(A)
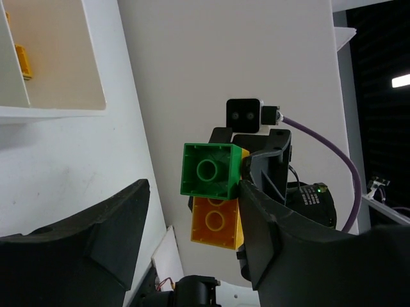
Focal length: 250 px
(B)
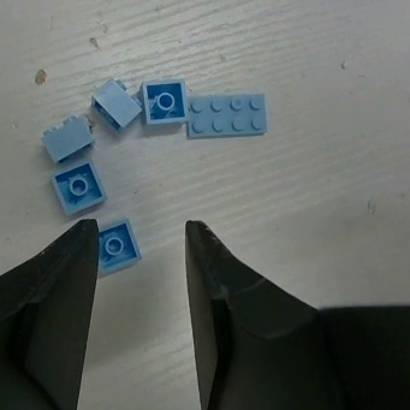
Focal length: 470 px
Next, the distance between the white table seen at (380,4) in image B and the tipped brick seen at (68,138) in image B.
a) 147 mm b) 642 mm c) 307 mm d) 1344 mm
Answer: a) 147 mm
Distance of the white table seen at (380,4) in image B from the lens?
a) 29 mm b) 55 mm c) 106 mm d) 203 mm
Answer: d) 203 mm
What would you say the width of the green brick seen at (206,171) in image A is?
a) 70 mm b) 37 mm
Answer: b) 37 mm
